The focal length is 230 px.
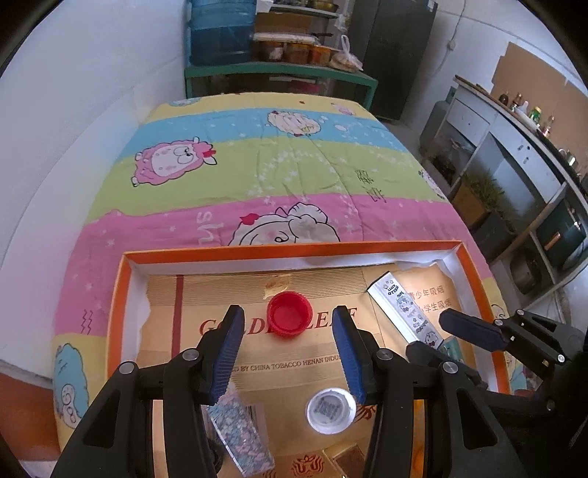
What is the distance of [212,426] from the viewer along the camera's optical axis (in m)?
0.10

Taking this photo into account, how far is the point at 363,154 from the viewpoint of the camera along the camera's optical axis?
305 mm

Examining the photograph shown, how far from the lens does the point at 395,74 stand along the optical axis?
4.549 ft

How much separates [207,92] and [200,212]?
151.1 cm

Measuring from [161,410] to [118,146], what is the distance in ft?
1.20

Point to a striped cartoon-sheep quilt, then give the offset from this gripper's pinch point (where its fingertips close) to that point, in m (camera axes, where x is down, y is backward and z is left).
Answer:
(279, 161), offset (-0.144, -0.130, 0.013)

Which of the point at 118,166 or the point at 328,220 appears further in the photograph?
the point at 118,166

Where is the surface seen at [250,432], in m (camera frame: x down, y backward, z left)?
(0.096, -0.092, 0.021)

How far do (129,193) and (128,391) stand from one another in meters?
0.23

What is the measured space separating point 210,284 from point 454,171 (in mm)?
1532

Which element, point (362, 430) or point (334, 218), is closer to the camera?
point (362, 430)

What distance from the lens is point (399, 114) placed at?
5.834 ft

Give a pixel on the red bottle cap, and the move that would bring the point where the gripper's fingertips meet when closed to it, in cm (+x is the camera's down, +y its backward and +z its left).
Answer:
(289, 318), offset (1.1, -2.2, 0.0)

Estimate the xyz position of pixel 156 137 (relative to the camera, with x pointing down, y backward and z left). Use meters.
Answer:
(-0.183, -0.282, 0.213)

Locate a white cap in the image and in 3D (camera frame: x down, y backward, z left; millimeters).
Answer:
[330,405], at (98, -119, -26)

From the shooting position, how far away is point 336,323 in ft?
0.36

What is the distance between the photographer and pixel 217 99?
0.39 metres

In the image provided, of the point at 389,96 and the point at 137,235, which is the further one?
the point at 389,96

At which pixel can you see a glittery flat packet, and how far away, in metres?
[240,427], 0.092 metres

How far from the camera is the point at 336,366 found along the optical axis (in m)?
0.14

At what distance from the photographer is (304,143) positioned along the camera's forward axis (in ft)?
0.97

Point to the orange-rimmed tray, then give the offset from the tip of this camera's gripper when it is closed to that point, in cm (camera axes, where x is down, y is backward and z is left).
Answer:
(294, 249), offset (-3.7, -2.4, -0.3)
